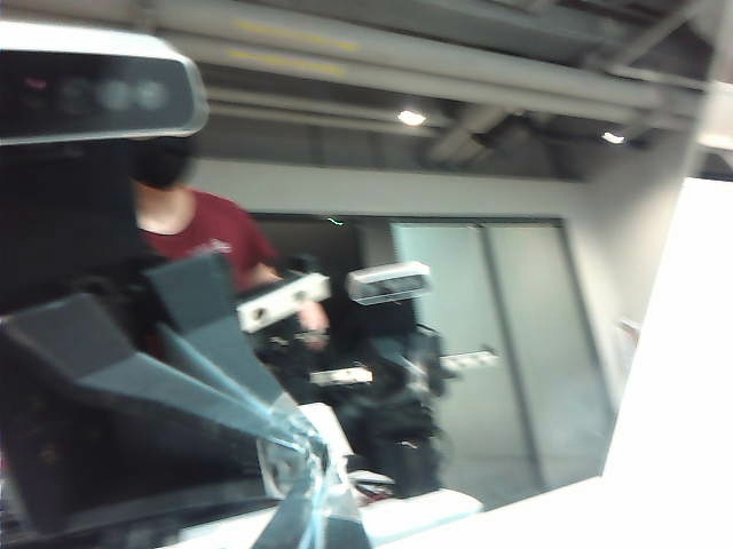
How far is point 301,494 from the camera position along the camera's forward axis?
0.086m
